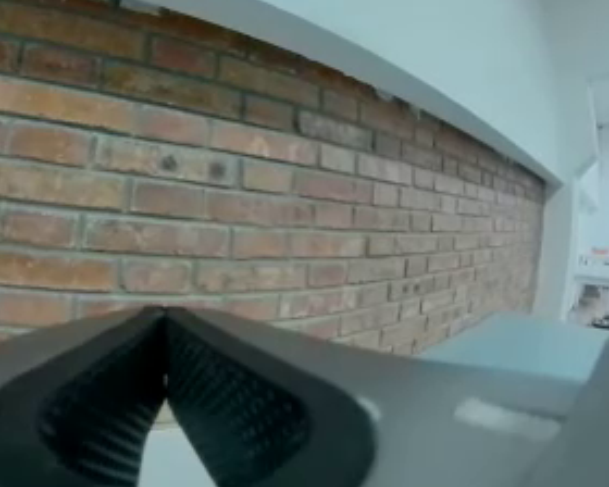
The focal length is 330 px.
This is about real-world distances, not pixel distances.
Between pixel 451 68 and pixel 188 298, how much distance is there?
0.757 metres

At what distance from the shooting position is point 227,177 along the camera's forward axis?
508 millimetres

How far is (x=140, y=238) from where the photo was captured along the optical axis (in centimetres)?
42.6

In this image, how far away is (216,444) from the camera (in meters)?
0.096

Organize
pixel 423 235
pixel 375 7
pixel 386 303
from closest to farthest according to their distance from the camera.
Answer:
1. pixel 375 7
2. pixel 386 303
3. pixel 423 235

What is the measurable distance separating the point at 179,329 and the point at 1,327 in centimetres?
41.2

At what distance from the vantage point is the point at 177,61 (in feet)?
1.348

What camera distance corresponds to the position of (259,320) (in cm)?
60.6

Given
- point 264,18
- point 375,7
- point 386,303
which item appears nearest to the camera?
point 264,18

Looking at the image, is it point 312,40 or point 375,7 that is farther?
point 375,7

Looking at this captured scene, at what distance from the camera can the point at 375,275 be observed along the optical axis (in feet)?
2.712

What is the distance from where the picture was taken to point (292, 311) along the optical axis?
658mm

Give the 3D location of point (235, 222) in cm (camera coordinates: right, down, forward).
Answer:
(-10.9, -3.2, 53.4)

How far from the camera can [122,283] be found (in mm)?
420

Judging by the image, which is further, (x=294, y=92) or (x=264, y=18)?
(x=294, y=92)

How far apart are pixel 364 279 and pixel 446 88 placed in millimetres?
460

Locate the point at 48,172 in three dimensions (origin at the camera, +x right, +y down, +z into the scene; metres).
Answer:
(-0.316, -0.077, 0.318)

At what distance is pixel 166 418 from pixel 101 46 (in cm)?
60.6

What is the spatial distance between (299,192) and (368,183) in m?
0.212

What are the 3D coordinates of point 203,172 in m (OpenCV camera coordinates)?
(-0.150, -0.106, 0.477)

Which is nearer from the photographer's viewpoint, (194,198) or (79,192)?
(79,192)

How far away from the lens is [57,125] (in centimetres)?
31.2

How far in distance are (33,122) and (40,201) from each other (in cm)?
10.6
